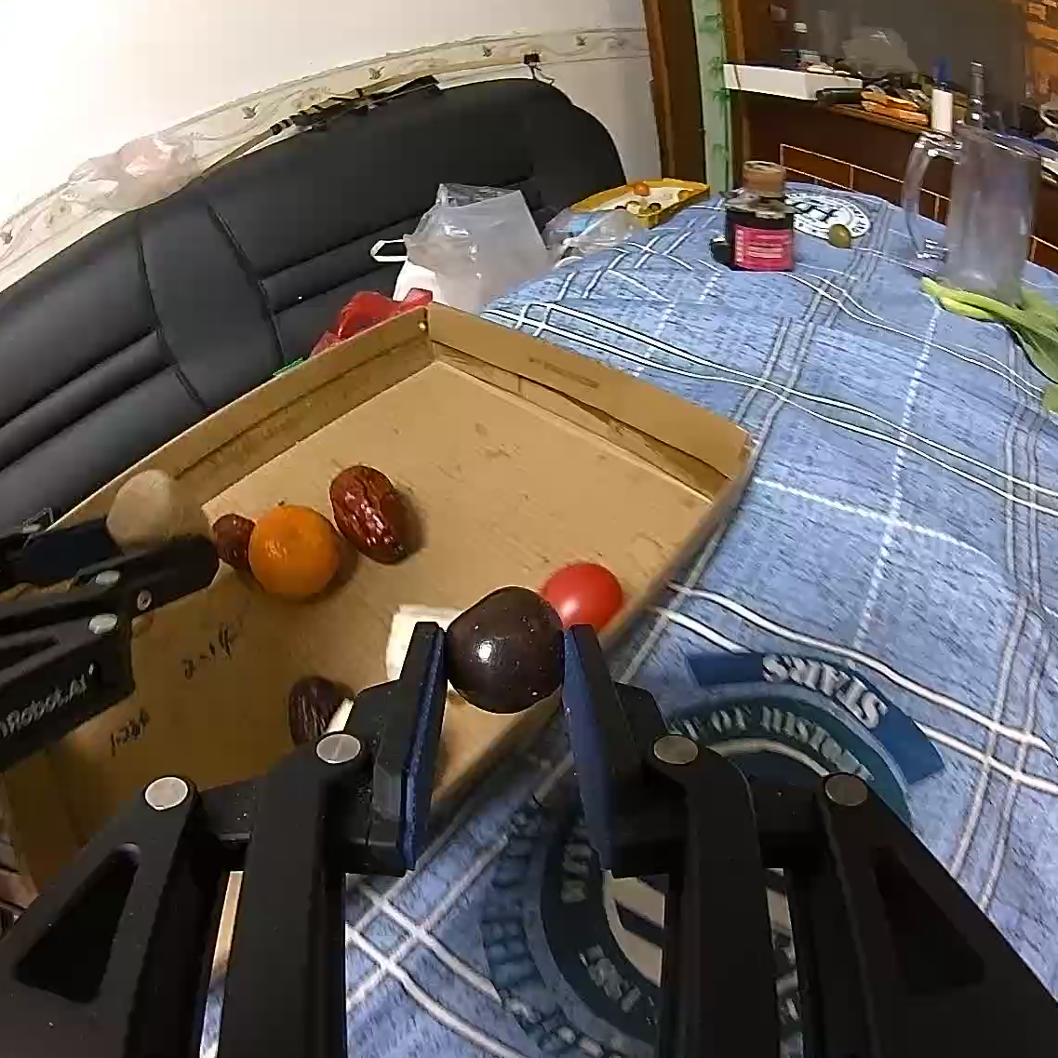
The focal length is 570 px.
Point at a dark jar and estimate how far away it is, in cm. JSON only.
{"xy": [762, 231], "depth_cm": 36.4}
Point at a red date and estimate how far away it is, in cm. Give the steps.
Location: (371, 515)
Endpoints: (348, 541), (400, 489)
Apparent span = √((400 - 348)² + (541 - 489)²) = 74 px
Real span ≈ 2.9 cm
Distance = focal length · real span / apparent span = 570 · 2.9 / 74 = 22.3 cm
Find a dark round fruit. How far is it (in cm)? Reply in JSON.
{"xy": [506, 661], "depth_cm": 11.0}
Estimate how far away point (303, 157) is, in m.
0.905
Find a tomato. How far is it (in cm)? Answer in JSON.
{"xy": [585, 594], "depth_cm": 17.7}
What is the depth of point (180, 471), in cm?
25.0
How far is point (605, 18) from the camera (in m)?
1.153
